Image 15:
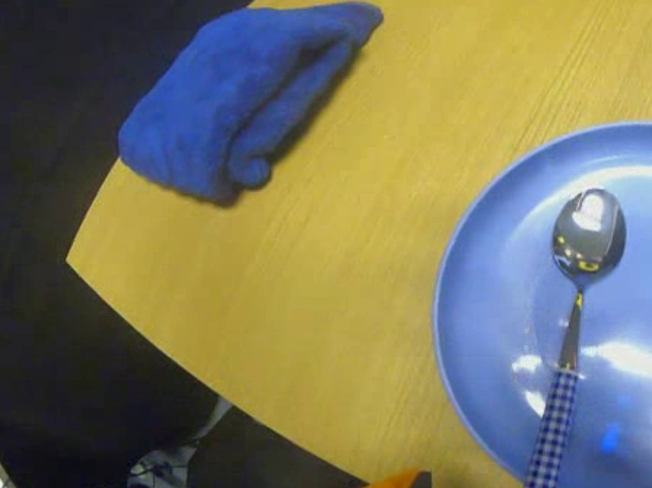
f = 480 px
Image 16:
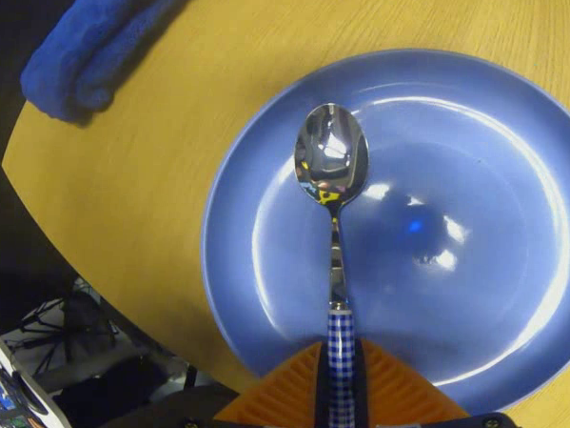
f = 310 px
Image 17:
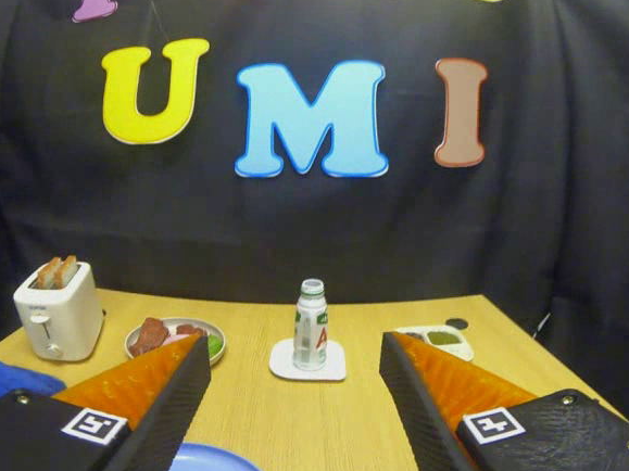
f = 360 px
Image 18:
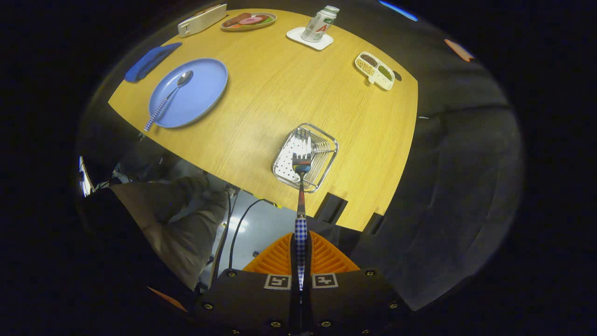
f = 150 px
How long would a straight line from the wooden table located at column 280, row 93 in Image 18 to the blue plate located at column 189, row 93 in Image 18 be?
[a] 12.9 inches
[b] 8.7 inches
[b]
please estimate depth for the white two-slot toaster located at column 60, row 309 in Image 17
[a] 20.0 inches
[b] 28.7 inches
[a]
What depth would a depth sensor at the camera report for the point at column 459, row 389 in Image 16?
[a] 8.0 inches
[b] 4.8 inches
[b]
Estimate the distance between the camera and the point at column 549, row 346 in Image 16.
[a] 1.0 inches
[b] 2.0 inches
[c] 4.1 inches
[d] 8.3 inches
[c]
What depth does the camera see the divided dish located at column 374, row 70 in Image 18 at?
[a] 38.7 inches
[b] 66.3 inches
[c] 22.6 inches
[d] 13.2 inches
[d]
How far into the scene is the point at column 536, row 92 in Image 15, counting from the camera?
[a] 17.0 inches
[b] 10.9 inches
[b]
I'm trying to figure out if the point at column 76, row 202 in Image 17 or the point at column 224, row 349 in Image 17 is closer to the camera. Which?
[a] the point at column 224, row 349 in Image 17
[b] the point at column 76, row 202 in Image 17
[a]
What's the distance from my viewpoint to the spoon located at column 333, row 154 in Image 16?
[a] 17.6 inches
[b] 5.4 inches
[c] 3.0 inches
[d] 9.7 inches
[b]
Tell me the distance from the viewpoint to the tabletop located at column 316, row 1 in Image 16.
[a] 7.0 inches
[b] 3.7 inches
[a]
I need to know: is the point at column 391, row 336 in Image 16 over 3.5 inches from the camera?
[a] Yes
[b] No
[a]
